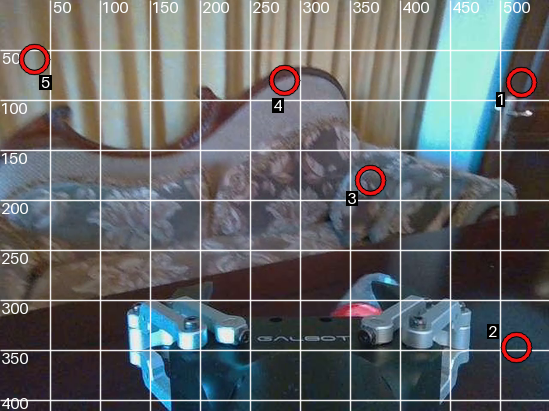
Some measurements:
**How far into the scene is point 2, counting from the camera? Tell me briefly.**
The distance between the lens and point 2 is 1.1 feet.

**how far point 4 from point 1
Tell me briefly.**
Going straight from point 4 to point 1 covers 4.1 feet.

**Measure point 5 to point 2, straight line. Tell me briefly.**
Going straight from point 5 to point 2 covers 6.7 feet.

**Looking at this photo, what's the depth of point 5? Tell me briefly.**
The camera sees point 5 at a depth of 5.2 feet.

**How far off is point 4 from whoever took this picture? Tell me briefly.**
Looking through the camera, point 4 is about 5.3 feet away.

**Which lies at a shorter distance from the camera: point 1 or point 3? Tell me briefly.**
For point 1 versus point 3, closer to the camera is point 3.

